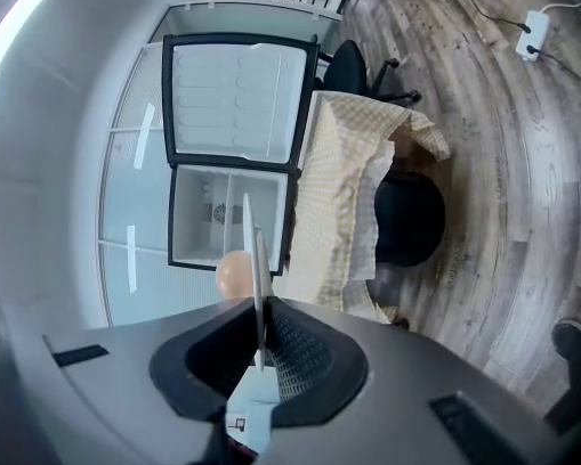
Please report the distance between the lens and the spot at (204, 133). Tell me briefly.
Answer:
From the viewpoint of this photo, the spot at (204, 133) is 44.7 cm away.
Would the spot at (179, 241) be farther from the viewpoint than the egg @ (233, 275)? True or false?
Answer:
True
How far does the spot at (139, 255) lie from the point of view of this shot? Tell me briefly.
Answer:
Looking through the camera, the spot at (139, 255) is about 119.3 cm away.
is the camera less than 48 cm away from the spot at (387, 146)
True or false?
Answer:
True
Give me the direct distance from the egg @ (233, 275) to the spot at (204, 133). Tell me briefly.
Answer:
The 3D distance between the egg @ (233, 275) and the spot at (204, 133) comes to 51.9 cm.
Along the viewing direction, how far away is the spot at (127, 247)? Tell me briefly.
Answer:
The spot at (127, 247) has a depth from the camera of 115.6 cm.
